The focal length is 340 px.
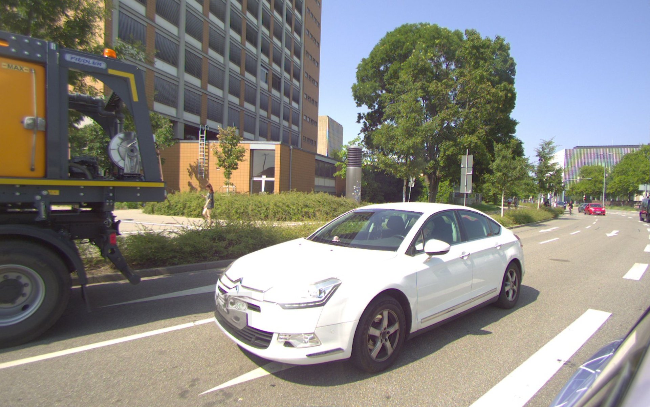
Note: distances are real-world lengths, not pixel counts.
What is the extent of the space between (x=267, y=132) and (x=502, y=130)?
2928 cm

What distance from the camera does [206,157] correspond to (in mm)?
26758

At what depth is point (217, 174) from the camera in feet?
87.0

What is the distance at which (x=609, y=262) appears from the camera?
27.6ft

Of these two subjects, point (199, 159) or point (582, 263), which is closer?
point (582, 263)

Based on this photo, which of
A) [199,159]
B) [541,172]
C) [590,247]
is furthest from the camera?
[541,172]

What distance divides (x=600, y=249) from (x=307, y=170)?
71.1ft

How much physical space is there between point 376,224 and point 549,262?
19.2ft

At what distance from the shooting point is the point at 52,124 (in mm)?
5268

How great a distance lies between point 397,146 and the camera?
12.9 metres

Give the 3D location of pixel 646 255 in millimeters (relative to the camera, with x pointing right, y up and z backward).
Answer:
(9267, -1521, -9546)

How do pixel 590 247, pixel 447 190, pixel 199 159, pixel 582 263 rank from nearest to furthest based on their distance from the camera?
pixel 582 263
pixel 590 247
pixel 199 159
pixel 447 190

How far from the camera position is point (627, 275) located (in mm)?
6875

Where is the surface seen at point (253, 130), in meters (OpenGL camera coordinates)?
(-8.80, 8.66, -43.71)

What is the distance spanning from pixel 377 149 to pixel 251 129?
107 ft

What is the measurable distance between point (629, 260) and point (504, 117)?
25.0 m

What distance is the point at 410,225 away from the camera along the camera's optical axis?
350 cm

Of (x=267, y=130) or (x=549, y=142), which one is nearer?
(x=549, y=142)

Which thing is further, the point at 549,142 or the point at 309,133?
the point at 309,133

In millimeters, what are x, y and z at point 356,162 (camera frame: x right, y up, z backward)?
(2169, 2131, -20233)

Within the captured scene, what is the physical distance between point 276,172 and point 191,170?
731 cm

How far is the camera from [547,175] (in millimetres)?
29227

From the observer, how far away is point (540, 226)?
20.1 metres
